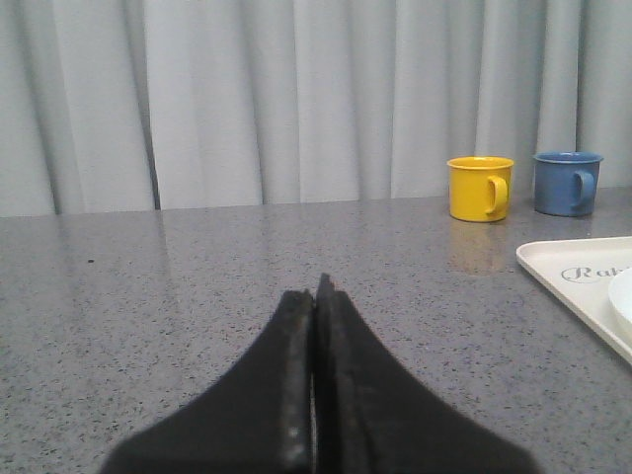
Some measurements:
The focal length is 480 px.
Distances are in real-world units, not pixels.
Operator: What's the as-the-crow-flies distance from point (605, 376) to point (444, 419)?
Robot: about 27.0 cm
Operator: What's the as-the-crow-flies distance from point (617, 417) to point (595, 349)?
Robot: about 6.6 cm
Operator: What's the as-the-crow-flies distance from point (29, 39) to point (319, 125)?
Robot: about 40.9 cm
